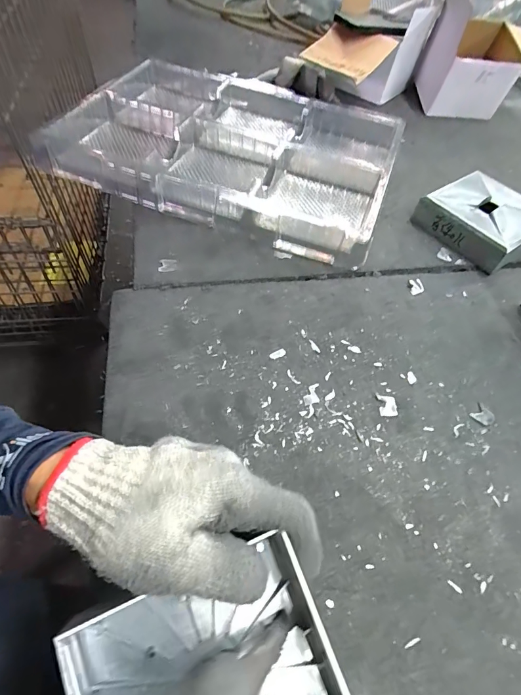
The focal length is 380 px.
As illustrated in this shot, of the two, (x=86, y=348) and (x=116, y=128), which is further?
(x=86, y=348)

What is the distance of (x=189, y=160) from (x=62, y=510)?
1.693 ft

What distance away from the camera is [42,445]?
232 mm

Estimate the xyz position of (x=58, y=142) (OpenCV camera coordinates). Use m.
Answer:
(-0.274, -0.279, 0.514)

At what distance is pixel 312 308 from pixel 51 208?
771mm

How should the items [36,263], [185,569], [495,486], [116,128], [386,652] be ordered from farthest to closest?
1. [36,263]
2. [116,128]
3. [495,486]
4. [386,652]
5. [185,569]

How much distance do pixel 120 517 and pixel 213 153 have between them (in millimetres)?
544

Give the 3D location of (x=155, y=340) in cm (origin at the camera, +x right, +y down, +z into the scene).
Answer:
(-10.9, -0.7, 39.2)

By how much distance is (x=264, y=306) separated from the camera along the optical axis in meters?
0.434

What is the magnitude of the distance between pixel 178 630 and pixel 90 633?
0.050 m

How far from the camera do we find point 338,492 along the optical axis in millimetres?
321

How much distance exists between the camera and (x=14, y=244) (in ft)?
2.933

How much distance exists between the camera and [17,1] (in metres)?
0.803

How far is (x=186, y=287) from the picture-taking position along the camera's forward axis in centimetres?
43.3

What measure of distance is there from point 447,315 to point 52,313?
107.6 centimetres

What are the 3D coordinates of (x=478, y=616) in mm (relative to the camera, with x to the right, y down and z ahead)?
(157, 194, 279)

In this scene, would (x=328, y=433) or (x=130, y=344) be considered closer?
(x=328, y=433)

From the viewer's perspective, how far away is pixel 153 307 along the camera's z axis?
1.364 feet

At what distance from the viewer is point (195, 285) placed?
0.436 m

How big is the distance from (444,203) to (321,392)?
32.1cm

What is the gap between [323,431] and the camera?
35.3cm

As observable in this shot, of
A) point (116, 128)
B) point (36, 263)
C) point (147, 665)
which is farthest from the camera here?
point (36, 263)
